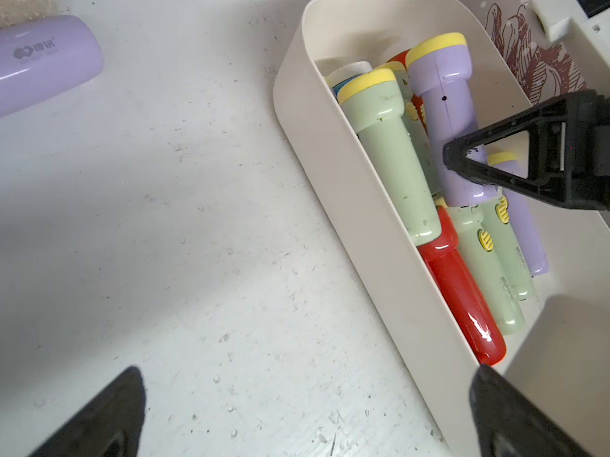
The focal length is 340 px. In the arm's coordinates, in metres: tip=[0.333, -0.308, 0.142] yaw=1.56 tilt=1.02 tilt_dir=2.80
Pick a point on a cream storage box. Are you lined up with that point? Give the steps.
Cream storage box: pixel (348, 186)
Going straight down, the gripper lands at: (202, 375)
Error right in the picture ≈ 0.073 m
Error up in the picture ≈ 0.108 m
Picture right, in the arm's axes = (cos(yaw), sin(yaw)) = (cos(1.56), sin(1.56)) = (0.011, 1.000)
Picture up, in the arm's axes = (-sin(yaw), cos(yaw)) = (-1.000, 0.011)
Move = error right × picture right + error up × picture up = 0.073 × (0.011, 1.000) + 0.108 × (-1.000, 0.011) = (-0.107, 0.074) m
Goal = tip + move = (0.333, -0.308) + (-0.107, 0.074) = (0.226, -0.234) m
Distance to move = √((-0.107)² + 0.074²) = 0.130 m
Lined up (within 0.02 m)? 0.130 ≥ 0.02, so no
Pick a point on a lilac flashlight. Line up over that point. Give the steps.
Lilac flashlight: pixel (449, 103)
Going straight down, the gripper lands at: (202, 375)
Error right in the picture ≈ 0.141 m
Error up in the picture ≈ 0.172 m
Picture right, in the arm's axes = (cos(yaw), sin(yaw)) = (cos(1.56), sin(1.56)) = (0.011, 1.000)
Picture up, in the arm's axes = (-sin(yaw), cos(yaw)) = (-1.000, 0.011)
Move = error right × picture right + error up × picture up = 0.141 × (0.011, 1.000) + 0.172 × (-1.000, 0.011) = (-0.170, 0.143) m
Goal = tip + move = (0.333, -0.308) + (-0.170, 0.143) = (0.163, -0.165) m
Distance to move = √((-0.170)² + 0.143²) = 0.222 m
Lined up to begin with (within 0.02 m)? 0.222 ≥ 0.02, so no
